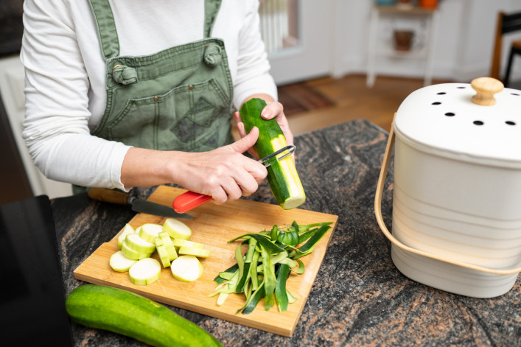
Operator: From the image, estimate how long the vegetable peeler really is. (Unit: inches) Tell me briefly.
Robot: At full length, the vegetable peeler measures close to 6.5in.
Operator: From where this photo was taken, how far away is the wooden cutting board? (Unit: inches) Tell me briefly.
Robot: The range from the camera to the wooden cutting board is 29.0in.
